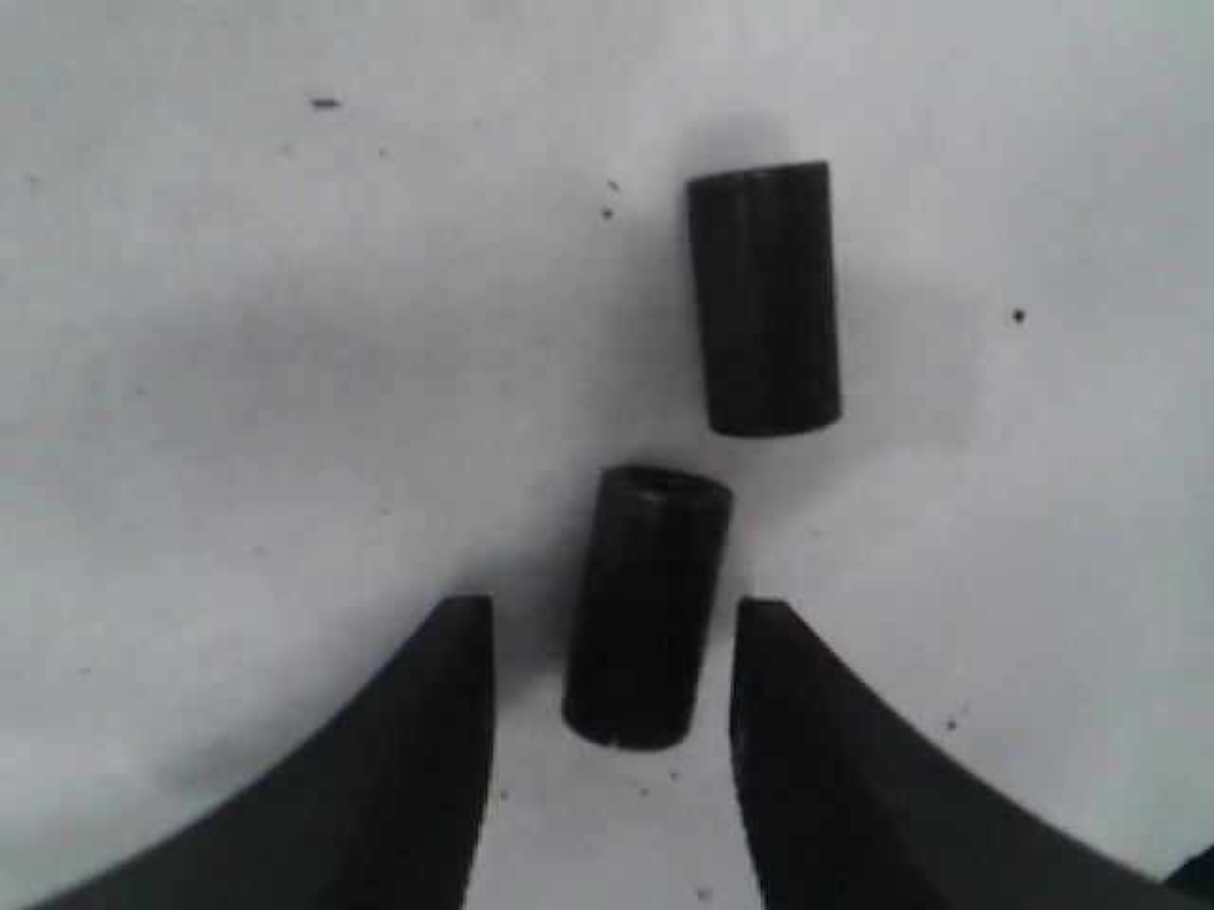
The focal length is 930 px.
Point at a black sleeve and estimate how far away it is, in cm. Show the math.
Pixel: (645, 601)
Opposite edges: (616, 748), (670, 469)
Span in the image = √((670 − 616)² + (748 − 469)²) = 284 px
True span ≈ 3.7 cm
Depth = focal length × true span / span in the image = 930 × 3.7 / 284 = 12.1 cm
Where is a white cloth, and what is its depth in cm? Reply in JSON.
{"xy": [230, 344], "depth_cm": 11.0}
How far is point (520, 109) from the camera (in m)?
0.116
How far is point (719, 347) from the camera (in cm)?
12.1
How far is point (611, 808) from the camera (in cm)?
14.1
